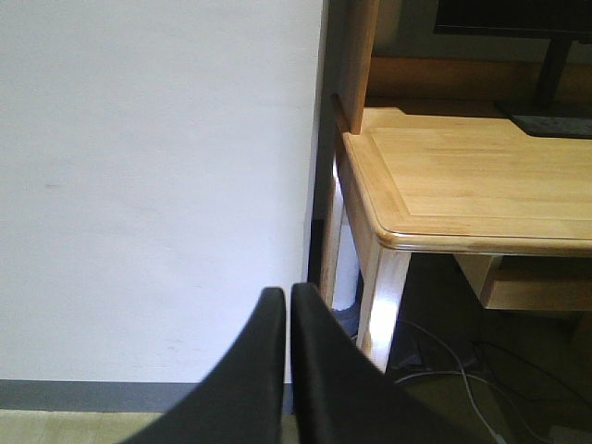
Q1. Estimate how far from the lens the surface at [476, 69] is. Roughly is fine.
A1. 37 inches

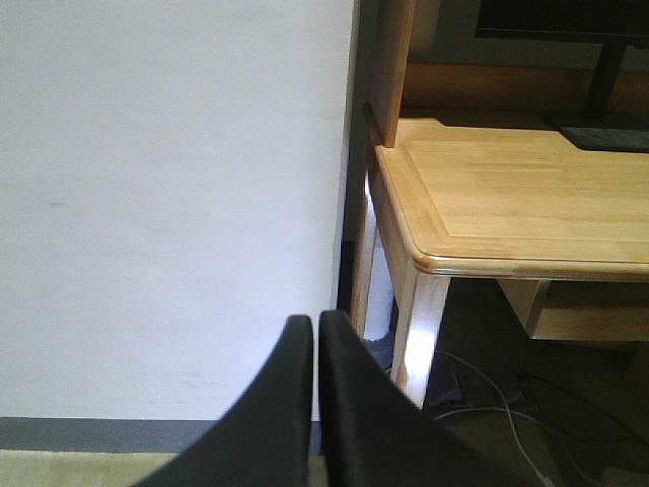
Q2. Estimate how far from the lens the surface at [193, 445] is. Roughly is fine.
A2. 3 inches

